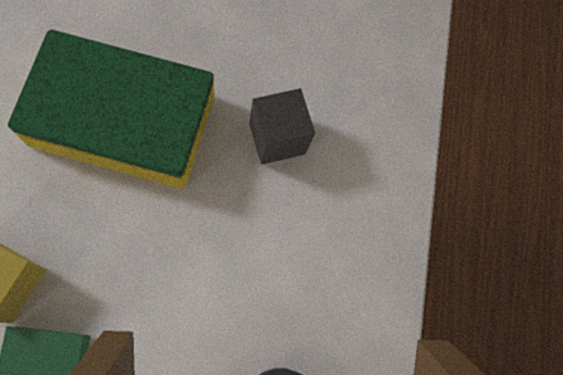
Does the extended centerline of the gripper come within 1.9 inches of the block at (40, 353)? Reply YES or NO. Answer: NO
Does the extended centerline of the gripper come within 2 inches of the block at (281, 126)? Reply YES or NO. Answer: NO
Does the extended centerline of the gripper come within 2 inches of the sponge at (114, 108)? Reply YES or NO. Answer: NO
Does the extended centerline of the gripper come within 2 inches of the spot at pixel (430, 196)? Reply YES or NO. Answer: NO
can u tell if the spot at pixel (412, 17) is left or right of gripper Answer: Right
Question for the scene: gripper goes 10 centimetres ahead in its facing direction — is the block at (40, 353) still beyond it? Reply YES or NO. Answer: NO
